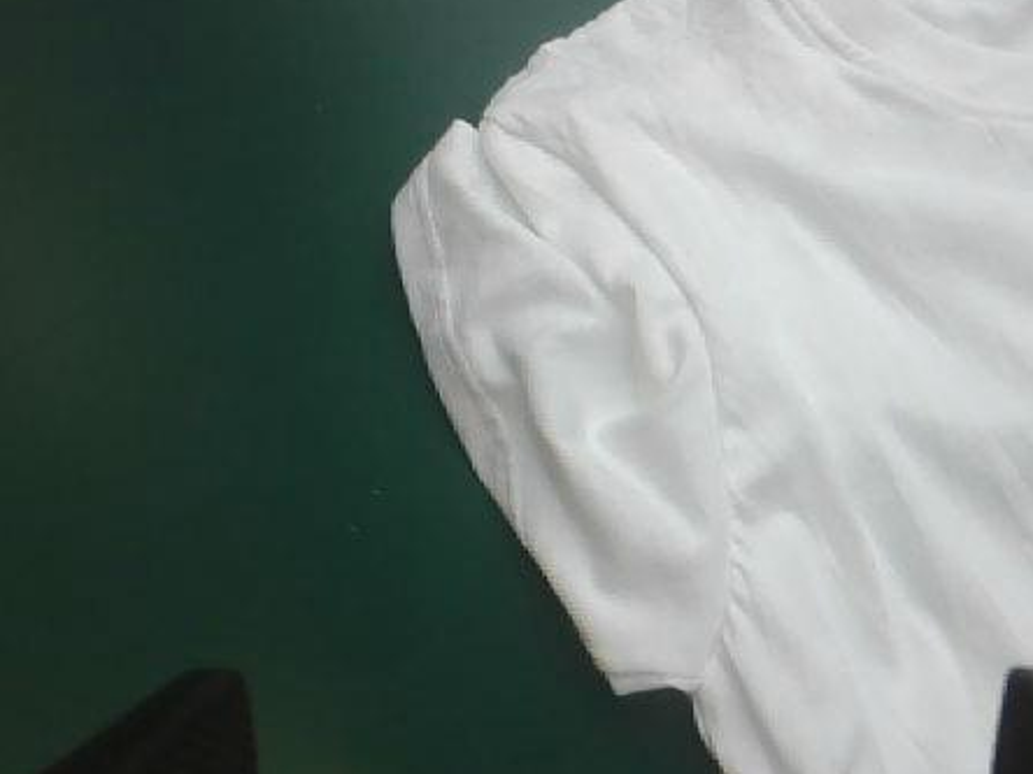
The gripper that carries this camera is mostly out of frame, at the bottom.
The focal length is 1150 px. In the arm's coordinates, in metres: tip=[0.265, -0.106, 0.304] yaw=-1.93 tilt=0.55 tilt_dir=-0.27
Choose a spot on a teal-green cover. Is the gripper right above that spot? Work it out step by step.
Teal-green cover: pixel (168, 412)
Where the gripper would land: (670, 694)
Gap right in the picture: about -0.158 m
Gap up in the picture: about 0.093 m
Picture right, in the arm's axes = (cos(yaw), sin(yaw)) = (cos(-1.93), sin(-1.93)) = (-0.352, -0.936)
Picture up, in the arm's axes = (-sin(yaw), cos(yaw)) = (0.936, -0.352)
Move = gap right * picture right + gap up * picture up = -0.158 * (-0.352, -0.936) + 0.093 * (0.936, -0.352) = (0.143, 0.115) m
New position = tip + move = (0.265, -0.106) + (0.143, 0.115) = (0.408, 0.009) m
Length of the move = sqrt(0.143^2 + 0.115^2) = 0.184 m
Lined up (within 0.02 m)? 0.184 >= 0.02, so no
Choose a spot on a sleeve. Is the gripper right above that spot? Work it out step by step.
Sleeve: pixel (587, 435)
Where the gripper would land: (670, 694)
Gap right in the picture: about -0.021 m
Gap up in the picture: about 0.073 m
Picture right, in the arm's axes = (cos(yaw), sin(yaw)) = (cos(-1.93), sin(-1.93)) = (-0.352, -0.936)
Picture up, in the arm's axes = (-sin(yaw), cos(yaw)) = (0.936, -0.352)
Move = gap right * picture right + gap up * picture up = -0.021 * (-0.352, -0.936) + 0.073 * (0.936, -0.352) = (0.076, -0.006) m
New position = tip + move = (0.265, -0.106) + (0.076, -0.006) = (0.341, -0.112) m
Length of the move = sqrt(0.076^2 + (-0.006)^2) = 0.076 m
Lined up (within 0.02 m)? 0.076 >= 0.02, so no
